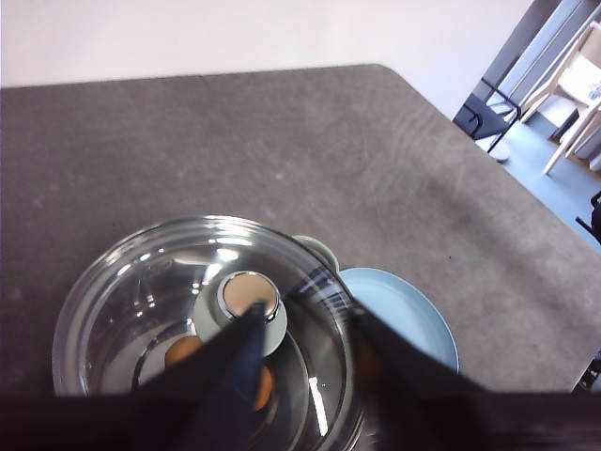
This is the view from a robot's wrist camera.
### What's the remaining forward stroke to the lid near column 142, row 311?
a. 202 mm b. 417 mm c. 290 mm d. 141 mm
a

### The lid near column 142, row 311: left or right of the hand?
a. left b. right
a

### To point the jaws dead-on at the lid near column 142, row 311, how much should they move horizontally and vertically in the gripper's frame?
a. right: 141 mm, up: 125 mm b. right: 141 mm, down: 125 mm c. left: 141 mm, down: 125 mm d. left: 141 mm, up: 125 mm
c

